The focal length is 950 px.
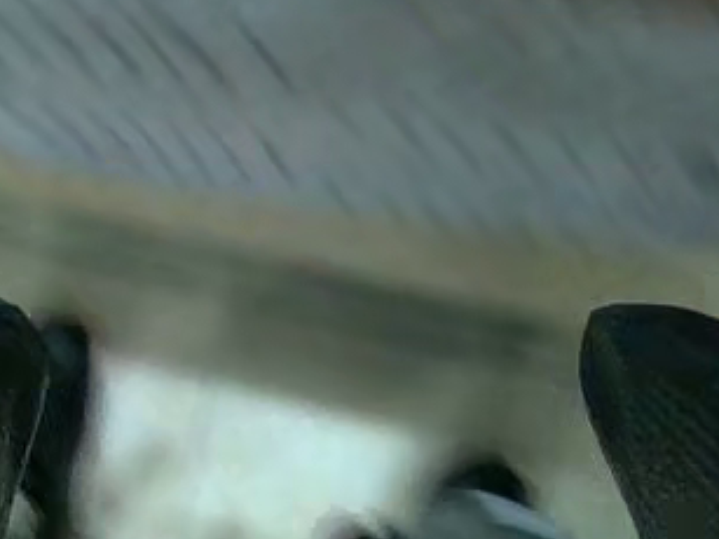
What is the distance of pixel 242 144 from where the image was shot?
29.1 centimetres

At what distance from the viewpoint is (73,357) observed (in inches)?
25.33

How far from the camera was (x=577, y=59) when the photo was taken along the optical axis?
0.21 m

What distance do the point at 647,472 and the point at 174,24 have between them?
175mm

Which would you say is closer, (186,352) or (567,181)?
(567,181)

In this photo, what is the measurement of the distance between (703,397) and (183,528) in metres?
0.58

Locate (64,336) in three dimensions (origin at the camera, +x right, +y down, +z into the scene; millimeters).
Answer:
(-206, 47, 645)

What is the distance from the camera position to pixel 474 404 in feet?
2.04

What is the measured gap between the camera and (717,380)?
0.267 ft

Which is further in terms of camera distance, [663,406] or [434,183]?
[434,183]

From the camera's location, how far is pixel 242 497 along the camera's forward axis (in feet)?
2.05

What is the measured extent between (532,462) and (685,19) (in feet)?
1.51

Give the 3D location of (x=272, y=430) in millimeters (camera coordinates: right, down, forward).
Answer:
(-59, 107, 631)

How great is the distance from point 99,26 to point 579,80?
12.0 centimetres

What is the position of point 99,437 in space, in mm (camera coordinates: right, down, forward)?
(-178, 115, 636)

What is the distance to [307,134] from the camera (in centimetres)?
27.4

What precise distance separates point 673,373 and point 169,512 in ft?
1.91

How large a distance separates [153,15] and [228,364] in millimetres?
431

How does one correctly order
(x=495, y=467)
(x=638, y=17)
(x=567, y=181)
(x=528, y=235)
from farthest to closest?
1. (x=495, y=467)
2. (x=528, y=235)
3. (x=567, y=181)
4. (x=638, y=17)

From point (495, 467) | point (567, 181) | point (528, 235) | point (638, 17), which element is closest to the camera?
point (638, 17)

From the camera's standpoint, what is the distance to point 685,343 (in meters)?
0.09

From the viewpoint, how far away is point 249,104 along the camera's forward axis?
0.26 meters

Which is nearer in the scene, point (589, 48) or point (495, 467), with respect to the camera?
point (589, 48)
